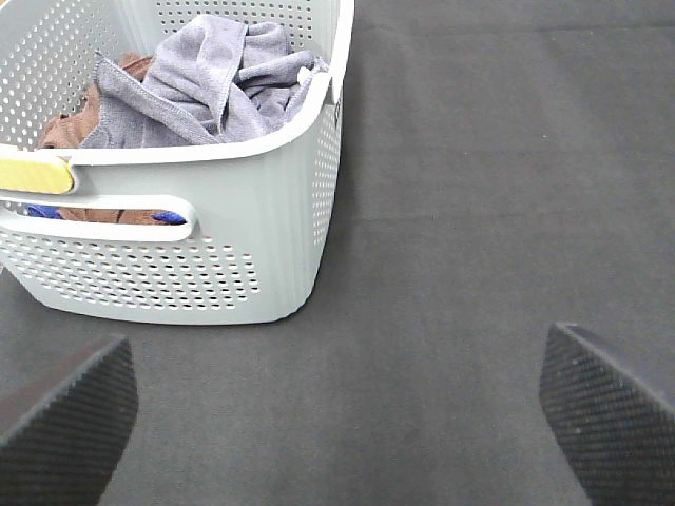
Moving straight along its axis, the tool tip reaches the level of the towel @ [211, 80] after 38 cm.
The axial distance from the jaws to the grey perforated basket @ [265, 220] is 18 cm.
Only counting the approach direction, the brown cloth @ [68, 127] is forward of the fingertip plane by 36 cm.
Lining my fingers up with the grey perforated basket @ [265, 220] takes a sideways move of 4 cm to the left.
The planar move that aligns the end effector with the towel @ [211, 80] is 10 cm to the left and 3 cm up.
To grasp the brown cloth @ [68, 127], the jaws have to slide left.
